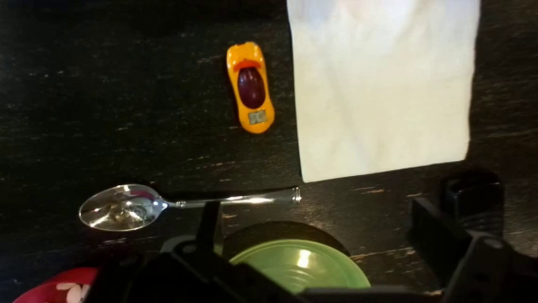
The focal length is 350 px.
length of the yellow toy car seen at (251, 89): 2.9 inches.
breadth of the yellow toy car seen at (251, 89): 1.1 inches.
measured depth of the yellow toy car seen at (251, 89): 11.2 inches.
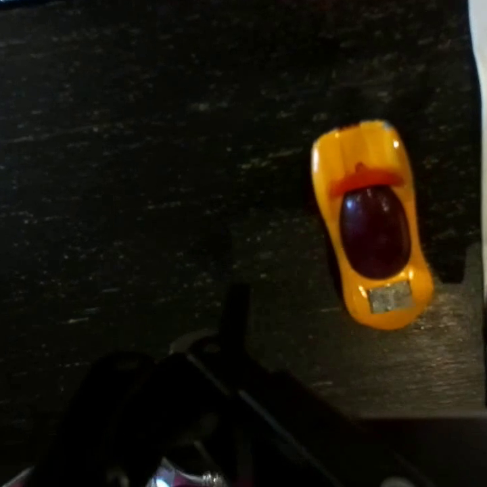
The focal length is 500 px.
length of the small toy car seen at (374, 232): 2.8 inches.
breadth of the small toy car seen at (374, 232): 1.1 inches.
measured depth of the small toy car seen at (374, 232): 6.1 inches.
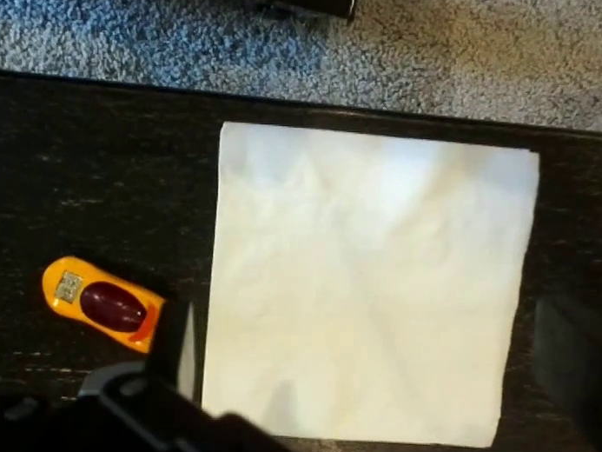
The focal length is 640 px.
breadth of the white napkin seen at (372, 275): 6.5 inches.
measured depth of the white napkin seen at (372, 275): 13.3 inches.
